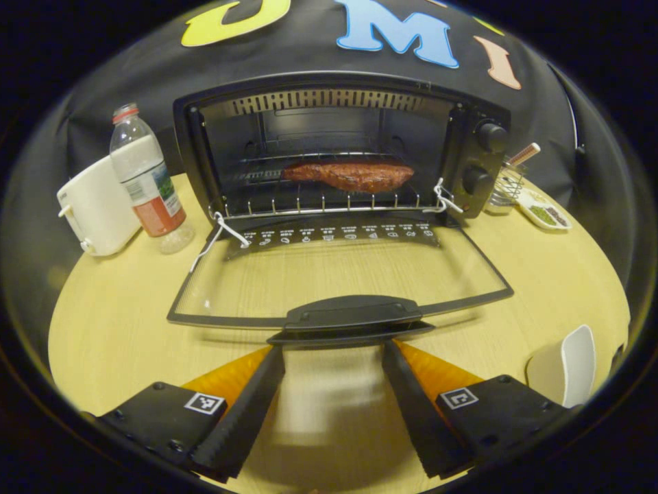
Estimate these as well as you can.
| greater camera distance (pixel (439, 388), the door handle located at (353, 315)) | the door handle located at (353, 315) |
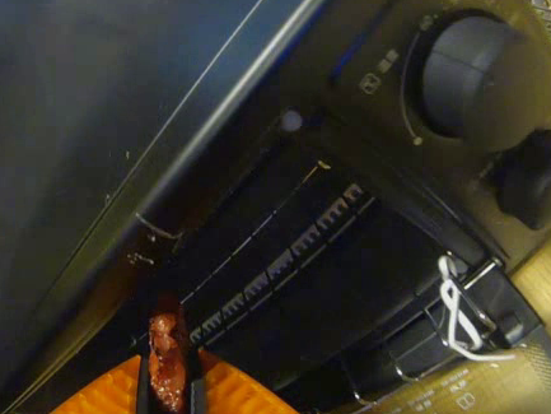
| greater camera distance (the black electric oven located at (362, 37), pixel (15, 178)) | pixel (15, 178) |
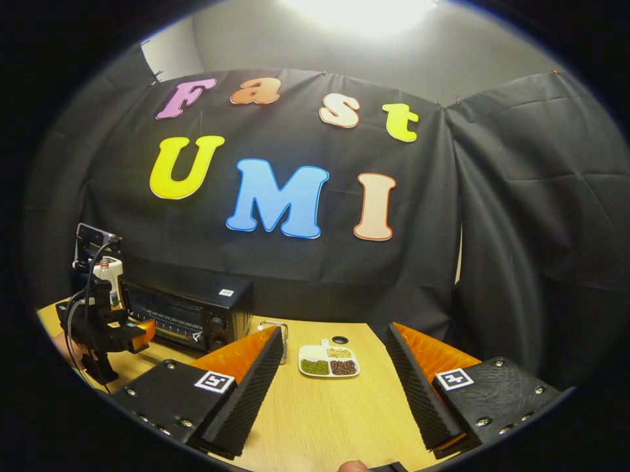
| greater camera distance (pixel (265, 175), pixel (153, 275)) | pixel (265, 175) |
